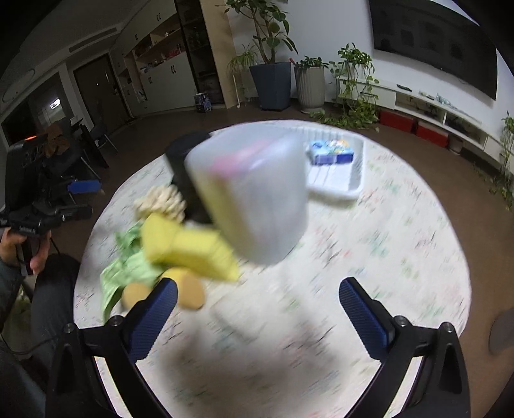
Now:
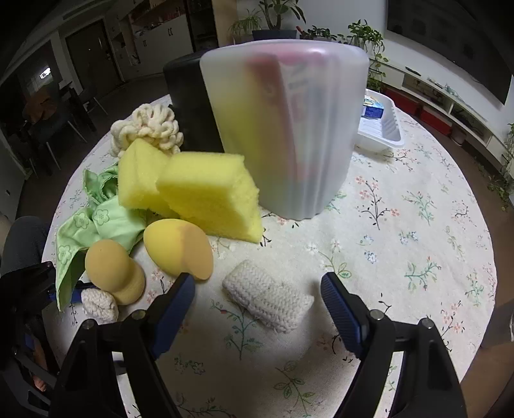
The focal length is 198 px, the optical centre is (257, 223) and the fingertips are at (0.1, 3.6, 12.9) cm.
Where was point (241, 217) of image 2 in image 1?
[221, 269]
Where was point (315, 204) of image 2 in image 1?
[275, 256]
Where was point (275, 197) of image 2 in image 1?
[248, 251]
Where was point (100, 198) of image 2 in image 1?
[128, 250]
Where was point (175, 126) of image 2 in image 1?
[178, 199]
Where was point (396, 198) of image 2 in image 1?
[352, 240]
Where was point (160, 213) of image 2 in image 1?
[171, 264]
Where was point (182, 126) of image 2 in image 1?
[185, 195]
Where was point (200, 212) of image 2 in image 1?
[197, 265]
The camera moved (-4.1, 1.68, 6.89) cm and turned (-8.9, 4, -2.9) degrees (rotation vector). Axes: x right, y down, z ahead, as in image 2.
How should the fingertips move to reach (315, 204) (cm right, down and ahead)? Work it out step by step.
Same point in image 1: (275, 256)
Lens distortion: small
Without the rotation = (275, 256) rotated by (8.9, -4, 2.9) degrees = (260, 225)
Shift in x = 260 - 315 = -55 px
Pixels from centre = 260 - 257 = 3 px
Depth = (focal length * move right - pixels from centre * move ahead) / shift = (198 * (-4.1) - 3 * 6.89) / (-55) = (-811.8 - 20.67) / (-55) = -832.47 / (-55) = 15.1 cm
Right of the camera: about 4.6 cm
Down from the camera: about -1.5 cm
From the fingertips = (right, down, depth) - fingertips = (4.6, -1.5, 15.1) - (0.1, 3.6, 12.9) = (4.5, -5.1, 2.2) cm
Between the fingers? no
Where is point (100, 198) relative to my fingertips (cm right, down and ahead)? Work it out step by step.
Same point in image 1: (128, 250)
Lens distortion: too large to triangulate
Estimated depth: about 13.1 cm
Right of the camera: about -13.7 cm
Down from the camera: about -2.2 cm
From the fingertips = (right, down, depth) - fingertips = (-13.7, -2.2, 13.1) - (0.1, 3.6, 12.9) = (-13.8, -5.8, 0.2) cm
Between the fingers? no
